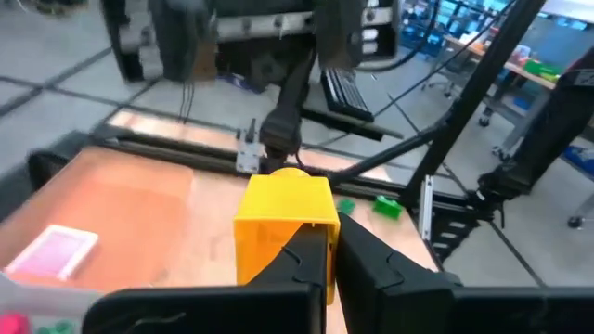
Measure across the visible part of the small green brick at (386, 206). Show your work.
True size ≈ 6.5 cm
Endpoints: (374, 202), (400, 212)
Size in the image = √((400 - 374)² + (212 - 202)²) = 28 px
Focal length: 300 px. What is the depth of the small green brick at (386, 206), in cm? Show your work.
Depth = focal length × true size / size in the image = 300 × 6.5 / 28 = 69.6 cm
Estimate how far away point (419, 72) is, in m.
4.977
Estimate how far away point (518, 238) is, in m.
2.327
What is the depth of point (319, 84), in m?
1.112
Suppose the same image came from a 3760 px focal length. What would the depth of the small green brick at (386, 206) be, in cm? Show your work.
Depth = focal length × true size / size in the image = 3760 × 6.5 / 28 = 872.9 cm
